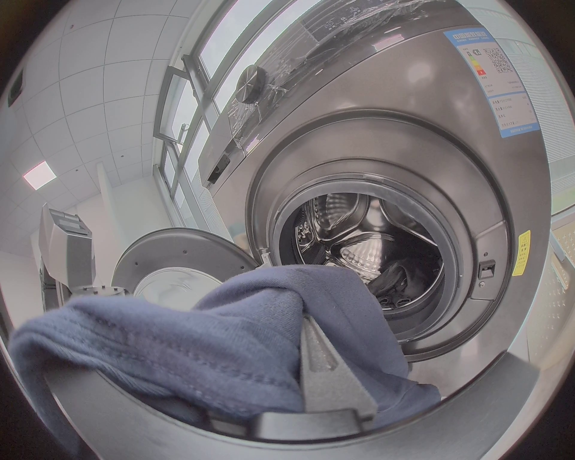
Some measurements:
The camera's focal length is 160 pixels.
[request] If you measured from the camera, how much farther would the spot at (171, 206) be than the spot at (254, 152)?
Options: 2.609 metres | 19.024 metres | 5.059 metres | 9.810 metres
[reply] 2.609 metres
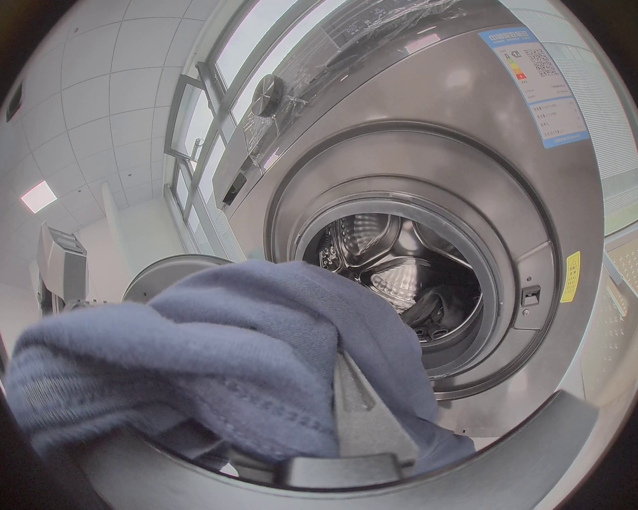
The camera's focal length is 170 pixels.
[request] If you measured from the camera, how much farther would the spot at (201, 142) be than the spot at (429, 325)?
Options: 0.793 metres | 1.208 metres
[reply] 1.208 metres
